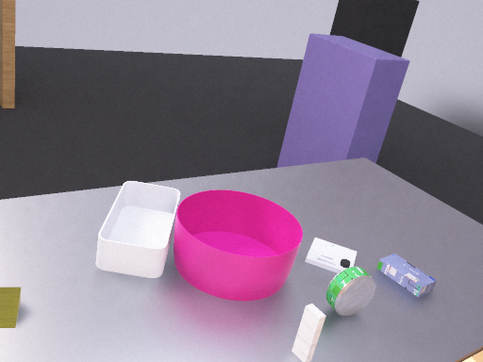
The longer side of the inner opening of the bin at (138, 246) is 9in.
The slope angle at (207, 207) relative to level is 87°.
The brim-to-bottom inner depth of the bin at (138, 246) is 2in.
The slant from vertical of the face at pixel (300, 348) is 0°.
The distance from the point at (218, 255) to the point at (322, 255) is 12in.
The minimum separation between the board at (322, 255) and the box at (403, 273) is 2in.
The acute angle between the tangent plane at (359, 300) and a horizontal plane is 90°.
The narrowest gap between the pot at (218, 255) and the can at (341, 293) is 3in.
